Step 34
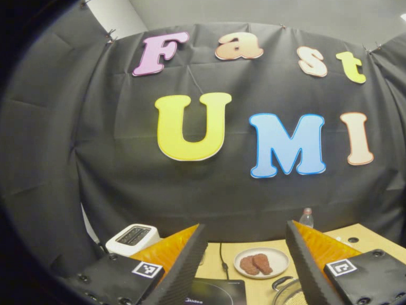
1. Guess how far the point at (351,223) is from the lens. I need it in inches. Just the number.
21.1
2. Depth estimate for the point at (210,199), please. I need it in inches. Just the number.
27.0
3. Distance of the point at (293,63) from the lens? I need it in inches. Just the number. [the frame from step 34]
26.0
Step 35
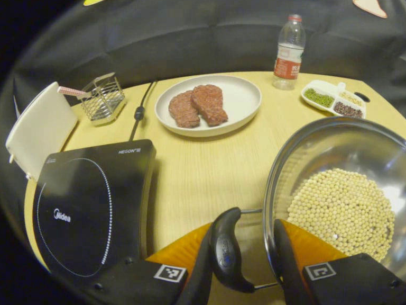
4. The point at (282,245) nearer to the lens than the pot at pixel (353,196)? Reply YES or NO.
YES
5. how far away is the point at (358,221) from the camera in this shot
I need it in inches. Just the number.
4.9
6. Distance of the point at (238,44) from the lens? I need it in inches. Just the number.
13.9
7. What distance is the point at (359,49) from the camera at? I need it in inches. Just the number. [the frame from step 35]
9.4
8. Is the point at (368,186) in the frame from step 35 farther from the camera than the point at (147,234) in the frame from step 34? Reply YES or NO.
NO
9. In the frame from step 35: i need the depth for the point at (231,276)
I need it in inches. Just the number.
3.2
